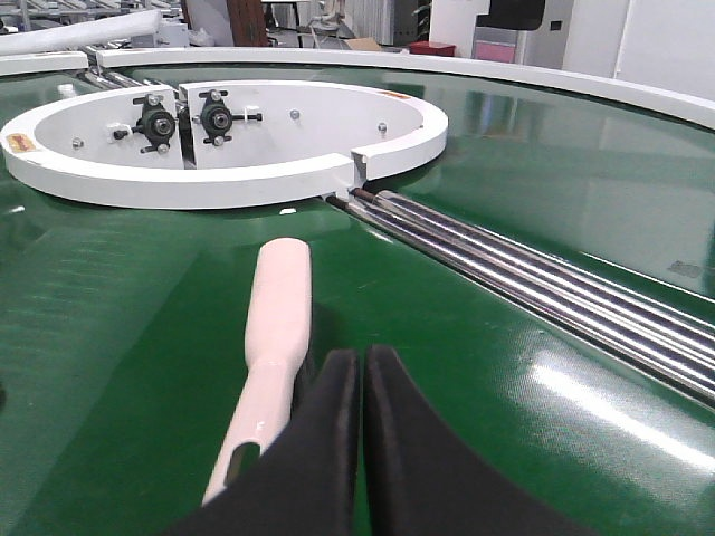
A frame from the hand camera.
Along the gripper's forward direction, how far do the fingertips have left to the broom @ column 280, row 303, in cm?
Roughly 20.1 centimeters.
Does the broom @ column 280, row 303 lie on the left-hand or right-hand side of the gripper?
Easy: left.
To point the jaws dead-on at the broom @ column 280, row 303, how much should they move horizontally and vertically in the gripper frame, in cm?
Shift 4.5 centimeters left and 8.0 centimeters down.
